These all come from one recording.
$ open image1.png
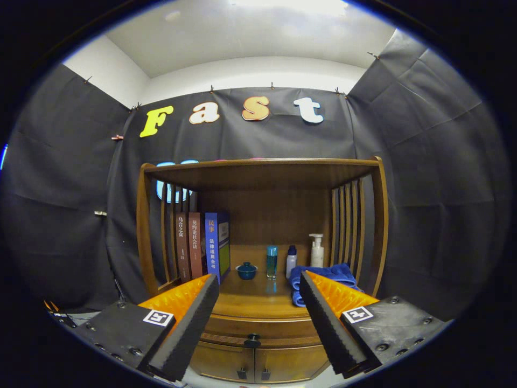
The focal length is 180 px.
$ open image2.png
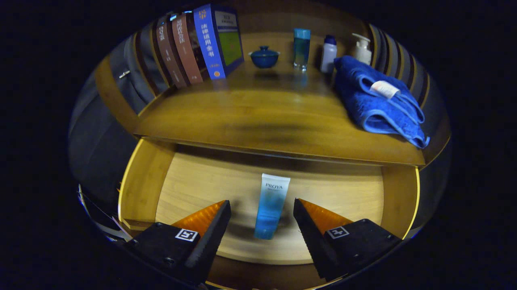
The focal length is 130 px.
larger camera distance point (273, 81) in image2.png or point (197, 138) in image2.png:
point (273, 81) in image2.png
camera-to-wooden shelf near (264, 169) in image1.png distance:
39.1 centimeters
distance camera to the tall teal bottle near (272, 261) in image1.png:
54.7 centimeters
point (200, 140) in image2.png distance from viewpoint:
13.6 centimeters
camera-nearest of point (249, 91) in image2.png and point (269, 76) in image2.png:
point (249, 91) in image2.png
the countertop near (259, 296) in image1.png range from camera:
41.4 centimeters
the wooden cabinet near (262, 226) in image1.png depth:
67.2 centimeters
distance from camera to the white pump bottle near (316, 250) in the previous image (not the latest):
54.2 centimeters
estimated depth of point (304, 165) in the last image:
23.7 centimeters
